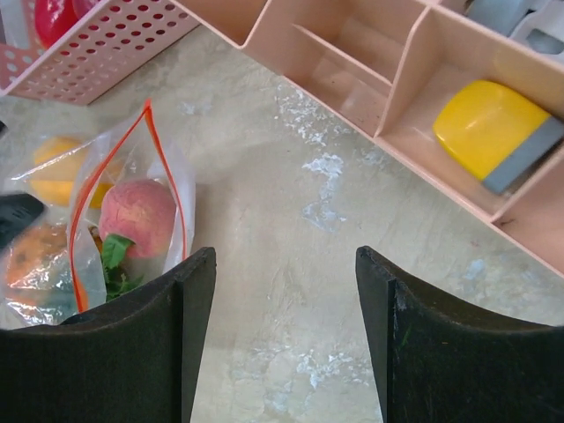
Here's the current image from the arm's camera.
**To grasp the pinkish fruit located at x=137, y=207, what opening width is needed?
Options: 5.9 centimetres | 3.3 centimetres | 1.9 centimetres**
5.9 centimetres

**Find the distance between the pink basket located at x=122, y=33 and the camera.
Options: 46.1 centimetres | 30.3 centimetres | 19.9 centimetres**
30.3 centimetres

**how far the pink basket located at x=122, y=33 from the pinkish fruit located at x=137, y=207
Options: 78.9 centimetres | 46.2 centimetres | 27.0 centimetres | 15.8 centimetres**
15.8 centimetres

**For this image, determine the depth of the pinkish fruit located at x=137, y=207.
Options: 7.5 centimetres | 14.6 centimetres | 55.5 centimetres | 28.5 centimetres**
28.5 centimetres

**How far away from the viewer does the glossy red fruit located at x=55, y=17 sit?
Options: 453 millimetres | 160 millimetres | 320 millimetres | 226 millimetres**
320 millimetres

